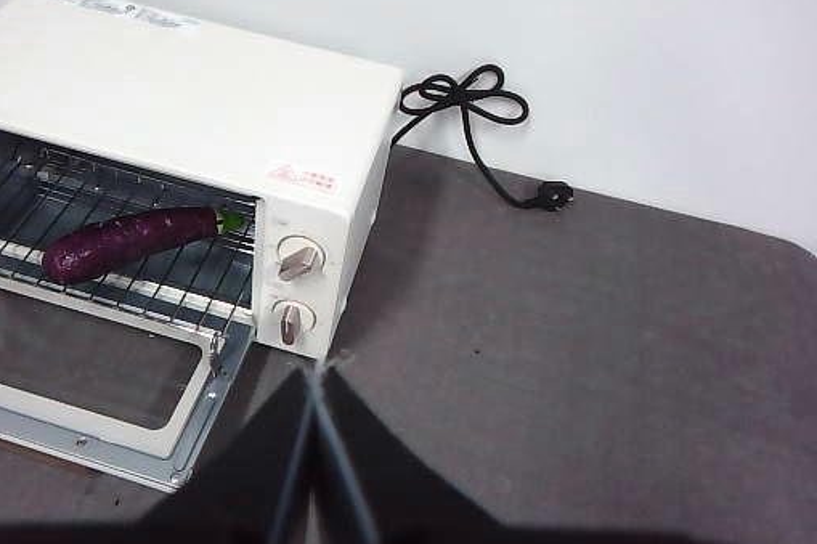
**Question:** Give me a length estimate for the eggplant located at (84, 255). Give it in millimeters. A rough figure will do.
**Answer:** 150 mm, roughly.

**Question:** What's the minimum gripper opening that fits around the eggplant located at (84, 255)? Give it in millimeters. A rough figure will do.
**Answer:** 36 mm wide.

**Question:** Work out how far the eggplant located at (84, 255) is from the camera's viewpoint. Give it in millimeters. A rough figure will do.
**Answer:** Somewhere near 572 mm.

